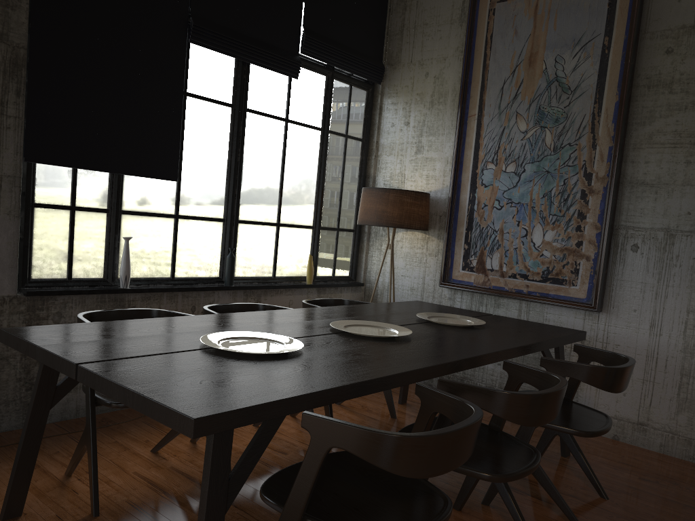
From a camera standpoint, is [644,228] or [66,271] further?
[644,228]

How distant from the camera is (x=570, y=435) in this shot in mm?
4218

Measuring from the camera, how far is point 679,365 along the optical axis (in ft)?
16.3

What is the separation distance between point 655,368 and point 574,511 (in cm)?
188

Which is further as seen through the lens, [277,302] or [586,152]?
[277,302]

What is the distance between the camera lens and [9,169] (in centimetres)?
402

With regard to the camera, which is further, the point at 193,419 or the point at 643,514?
the point at 643,514

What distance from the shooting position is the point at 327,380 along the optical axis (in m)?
2.57

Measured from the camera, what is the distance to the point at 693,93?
16.0ft

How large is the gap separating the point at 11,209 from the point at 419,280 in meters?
4.00

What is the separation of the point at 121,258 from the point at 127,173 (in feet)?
2.23

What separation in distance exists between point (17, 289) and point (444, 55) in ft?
15.3

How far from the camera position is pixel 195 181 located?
5263mm

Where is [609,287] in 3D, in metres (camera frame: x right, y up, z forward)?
(2.32, -0.07, 5.31)

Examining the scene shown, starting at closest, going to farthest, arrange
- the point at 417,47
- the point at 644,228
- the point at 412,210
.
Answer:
the point at 644,228 → the point at 412,210 → the point at 417,47

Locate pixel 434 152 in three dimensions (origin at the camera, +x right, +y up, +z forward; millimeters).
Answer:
(936, 1364, 6460)

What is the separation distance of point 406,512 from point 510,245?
395 centimetres

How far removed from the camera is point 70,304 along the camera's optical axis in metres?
4.46

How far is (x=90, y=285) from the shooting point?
462 cm

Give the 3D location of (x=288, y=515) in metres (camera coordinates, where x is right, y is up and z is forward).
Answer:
(-0.21, -0.86, 2.19)

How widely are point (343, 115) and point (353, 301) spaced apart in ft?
7.55

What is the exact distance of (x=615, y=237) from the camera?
208 inches

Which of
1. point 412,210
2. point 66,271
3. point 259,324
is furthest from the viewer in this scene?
point 412,210
